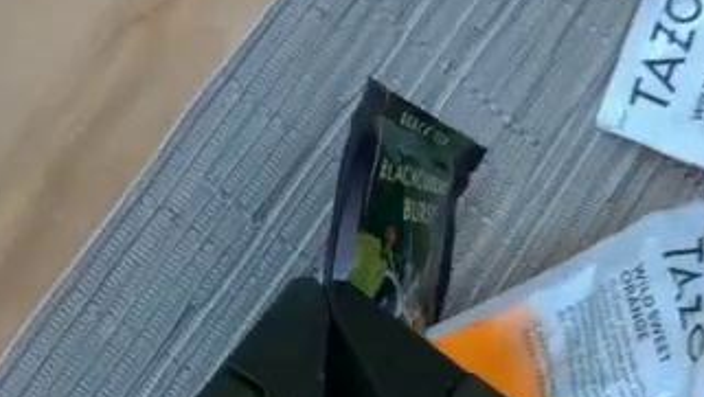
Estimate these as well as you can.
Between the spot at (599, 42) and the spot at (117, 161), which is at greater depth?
spot at (599, 42)

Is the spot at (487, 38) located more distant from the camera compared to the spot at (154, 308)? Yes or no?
yes

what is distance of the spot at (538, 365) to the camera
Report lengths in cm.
17.3

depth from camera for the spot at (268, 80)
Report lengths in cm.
15.3

